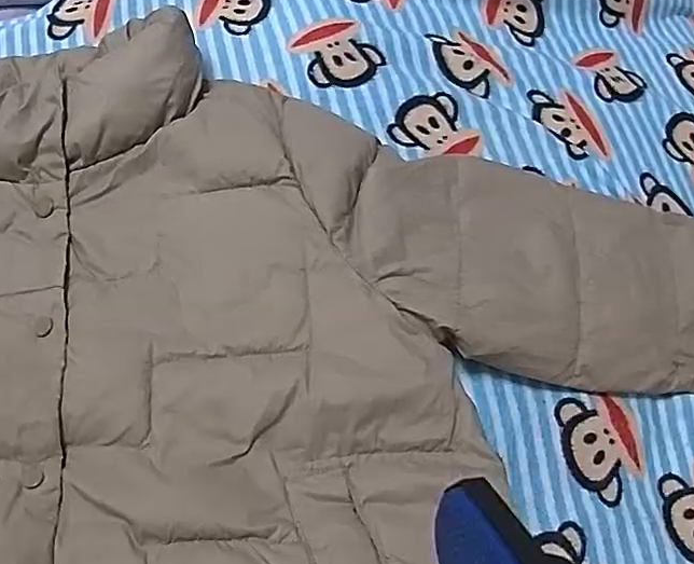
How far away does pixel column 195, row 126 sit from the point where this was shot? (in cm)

47.0 centimeters

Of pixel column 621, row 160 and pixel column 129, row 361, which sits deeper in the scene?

pixel column 621, row 160

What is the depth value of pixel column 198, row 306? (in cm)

42.2 centimeters

